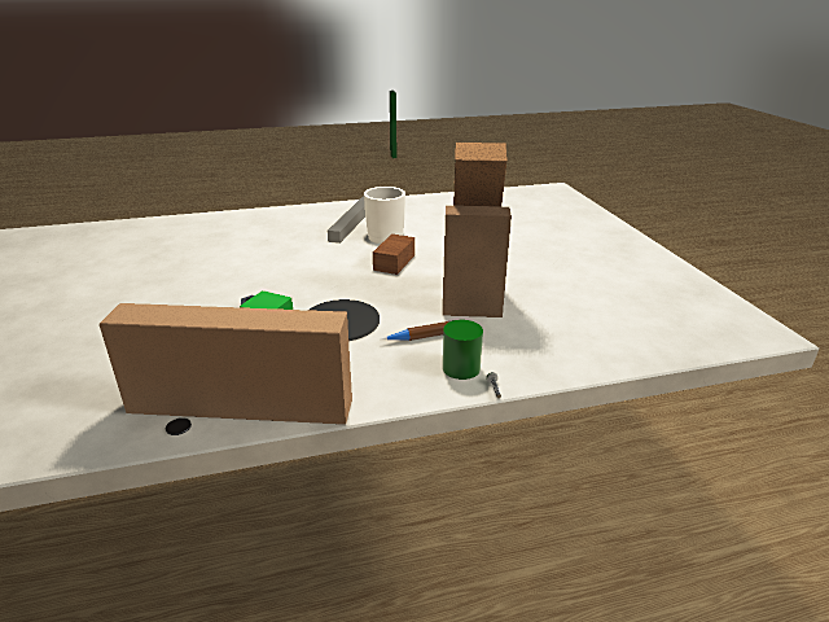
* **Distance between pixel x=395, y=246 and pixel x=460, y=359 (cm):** 28
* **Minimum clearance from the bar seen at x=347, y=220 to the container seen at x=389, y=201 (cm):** 3
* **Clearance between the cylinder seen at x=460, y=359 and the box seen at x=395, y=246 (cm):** 22
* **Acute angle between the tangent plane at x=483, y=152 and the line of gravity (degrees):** 73
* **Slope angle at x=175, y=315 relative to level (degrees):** 0
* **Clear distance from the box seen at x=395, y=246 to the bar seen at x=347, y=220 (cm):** 9
